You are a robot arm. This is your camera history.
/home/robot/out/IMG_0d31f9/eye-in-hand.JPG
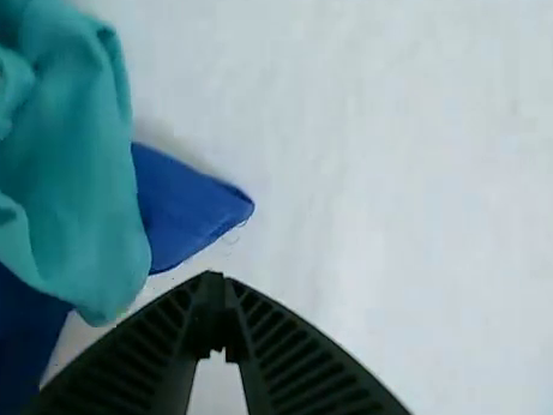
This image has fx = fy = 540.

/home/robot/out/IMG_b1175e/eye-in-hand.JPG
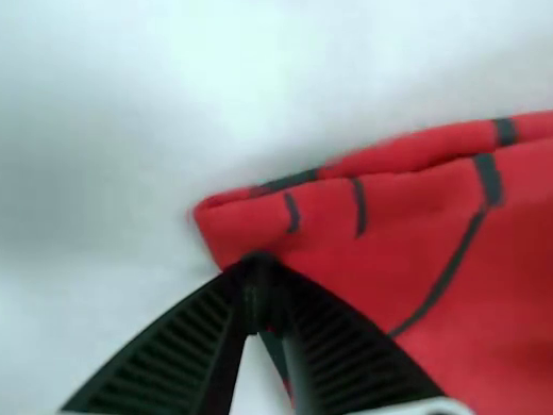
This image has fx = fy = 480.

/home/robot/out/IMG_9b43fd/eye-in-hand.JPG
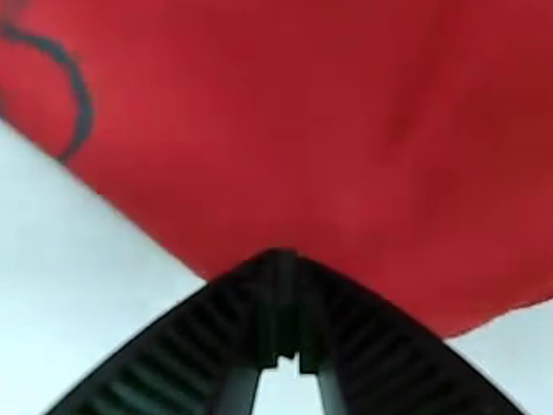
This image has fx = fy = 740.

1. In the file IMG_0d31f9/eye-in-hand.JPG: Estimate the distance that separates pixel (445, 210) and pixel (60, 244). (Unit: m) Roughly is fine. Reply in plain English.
~0.13 m
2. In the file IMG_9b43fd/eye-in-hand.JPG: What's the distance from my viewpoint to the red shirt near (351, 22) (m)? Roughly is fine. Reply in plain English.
0.13 m or so.
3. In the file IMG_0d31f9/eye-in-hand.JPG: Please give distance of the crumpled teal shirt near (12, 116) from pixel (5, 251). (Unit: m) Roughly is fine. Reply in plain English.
Just about 0.04 m.
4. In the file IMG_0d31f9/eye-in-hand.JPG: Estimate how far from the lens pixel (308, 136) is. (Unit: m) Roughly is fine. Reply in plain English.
The depth is 0.19 m.
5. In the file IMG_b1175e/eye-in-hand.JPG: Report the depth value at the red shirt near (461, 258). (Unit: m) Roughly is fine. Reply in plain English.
Its depth is about 0.14 m.
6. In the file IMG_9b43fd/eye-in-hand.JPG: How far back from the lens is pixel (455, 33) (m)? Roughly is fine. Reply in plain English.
Roughly 0.13 m from the viewpoint.
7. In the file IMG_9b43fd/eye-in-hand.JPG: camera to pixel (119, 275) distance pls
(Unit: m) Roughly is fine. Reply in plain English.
That's 0.16 m.
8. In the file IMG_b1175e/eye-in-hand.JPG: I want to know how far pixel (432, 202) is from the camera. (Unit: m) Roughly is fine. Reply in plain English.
Around 0.13 m.
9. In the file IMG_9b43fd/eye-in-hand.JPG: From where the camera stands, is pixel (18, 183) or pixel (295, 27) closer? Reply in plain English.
Pixel (295, 27) is the nearer one.
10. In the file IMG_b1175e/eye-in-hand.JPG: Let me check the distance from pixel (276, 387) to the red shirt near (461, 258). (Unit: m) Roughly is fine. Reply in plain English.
It comes to 0.07 m.
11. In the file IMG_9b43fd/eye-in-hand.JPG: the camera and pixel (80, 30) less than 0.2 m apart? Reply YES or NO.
YES
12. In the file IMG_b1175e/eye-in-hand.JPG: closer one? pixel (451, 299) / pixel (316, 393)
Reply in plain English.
The nearer one is pixel (316, 393).
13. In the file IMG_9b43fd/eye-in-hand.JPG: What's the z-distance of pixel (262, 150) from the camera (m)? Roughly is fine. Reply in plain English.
Its depth is about 0.14 m.
